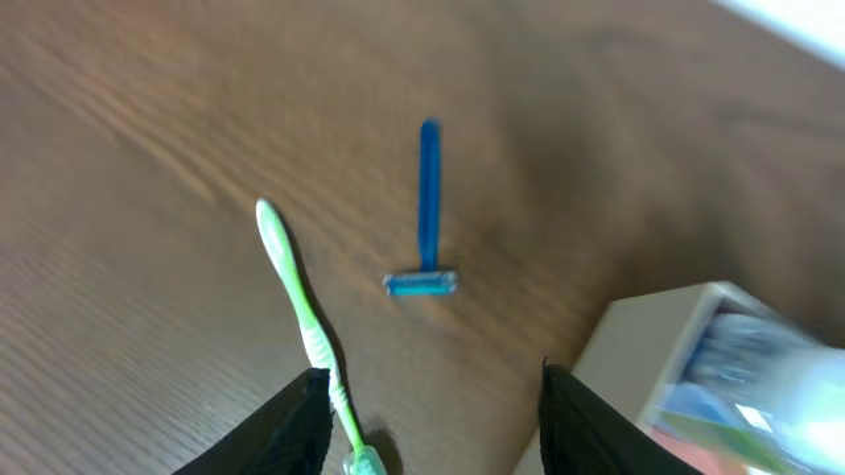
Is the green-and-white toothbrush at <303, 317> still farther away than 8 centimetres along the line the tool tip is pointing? Yes
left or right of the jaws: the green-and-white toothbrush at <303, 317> Left
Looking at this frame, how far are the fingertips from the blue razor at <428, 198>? 18.8 centimetres
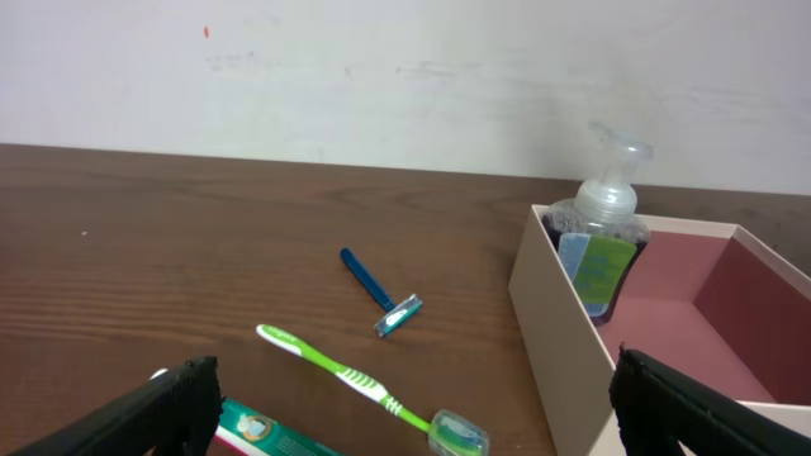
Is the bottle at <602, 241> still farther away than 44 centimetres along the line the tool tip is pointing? No
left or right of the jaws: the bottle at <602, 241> Right
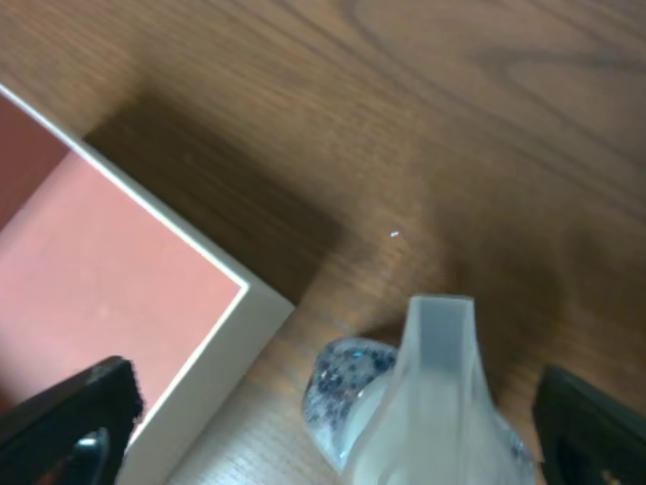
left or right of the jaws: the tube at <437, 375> Right
